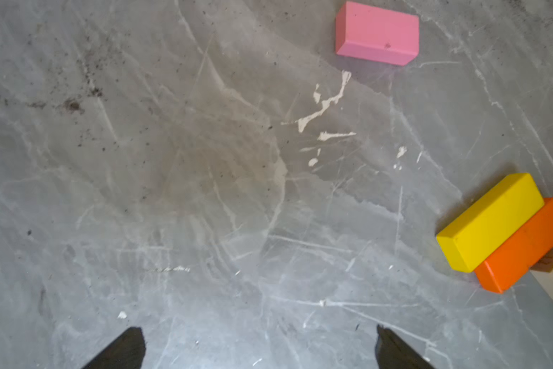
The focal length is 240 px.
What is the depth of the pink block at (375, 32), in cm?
18.3
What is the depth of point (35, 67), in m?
0.145
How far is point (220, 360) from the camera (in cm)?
15.6
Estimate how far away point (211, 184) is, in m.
0.161
